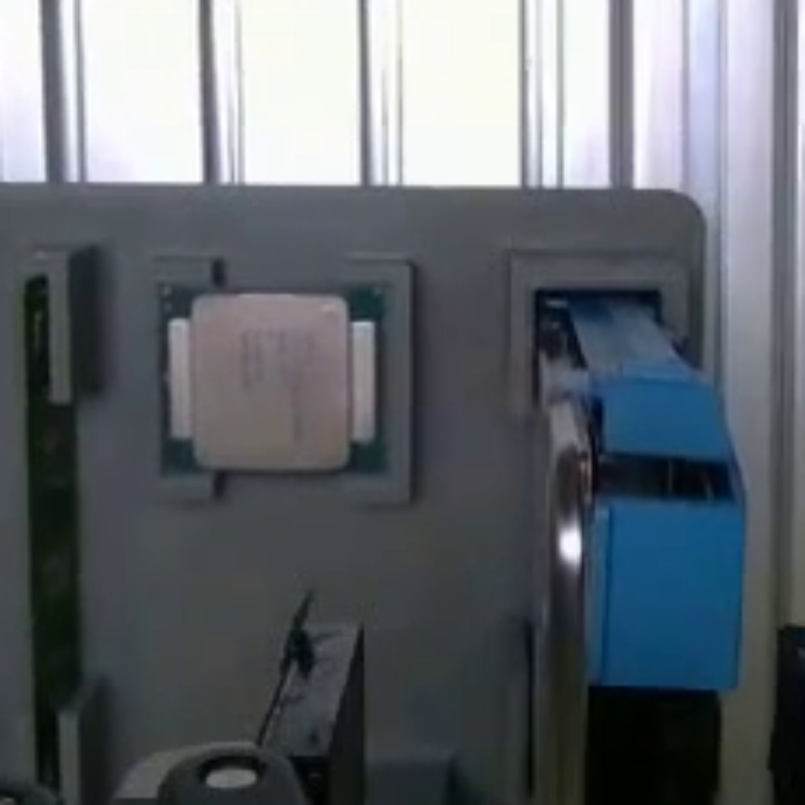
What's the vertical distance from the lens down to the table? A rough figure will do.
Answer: 342 mm
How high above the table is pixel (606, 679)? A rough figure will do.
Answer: 156 mm
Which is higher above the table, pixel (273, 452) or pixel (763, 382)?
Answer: Pixel (273, 452)
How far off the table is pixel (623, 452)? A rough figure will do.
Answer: 148 mm
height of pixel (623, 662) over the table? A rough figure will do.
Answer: 157 mm
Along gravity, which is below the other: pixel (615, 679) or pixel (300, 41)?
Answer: Pixel (300, 41)
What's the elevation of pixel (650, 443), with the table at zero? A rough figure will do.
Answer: 146 mm
